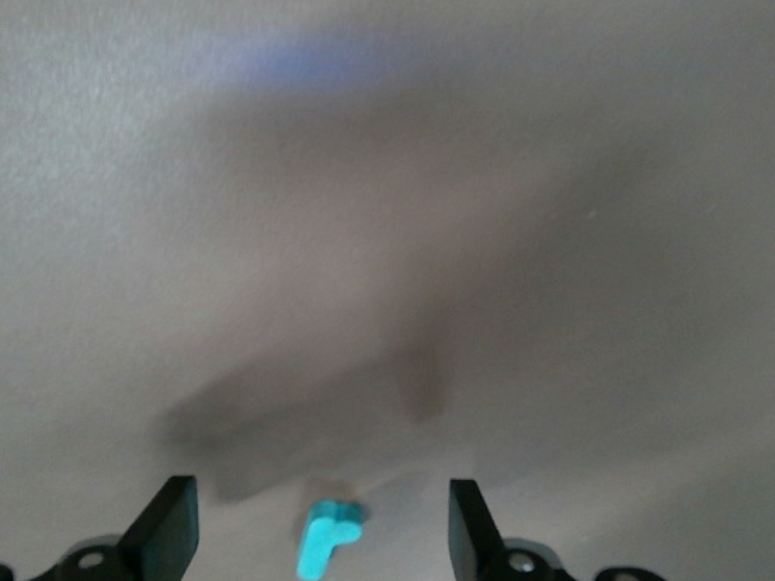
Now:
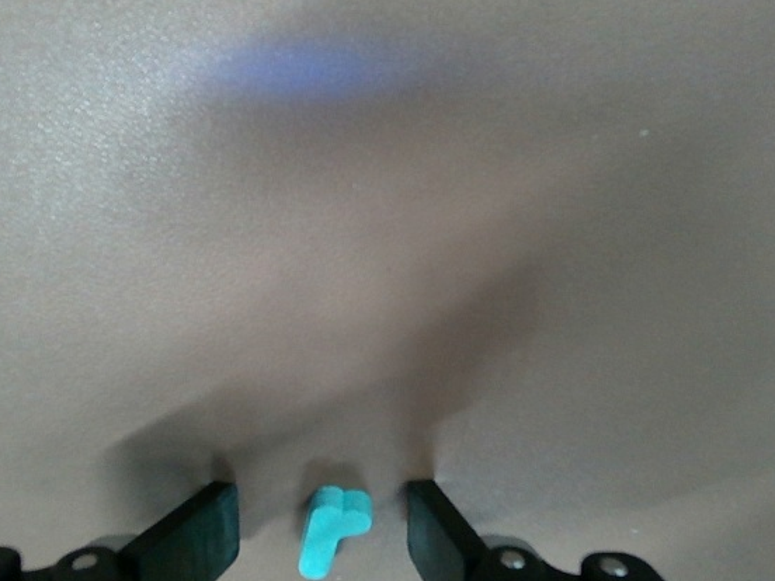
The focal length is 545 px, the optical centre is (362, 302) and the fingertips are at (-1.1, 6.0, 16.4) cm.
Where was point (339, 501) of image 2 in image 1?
[332, 512]
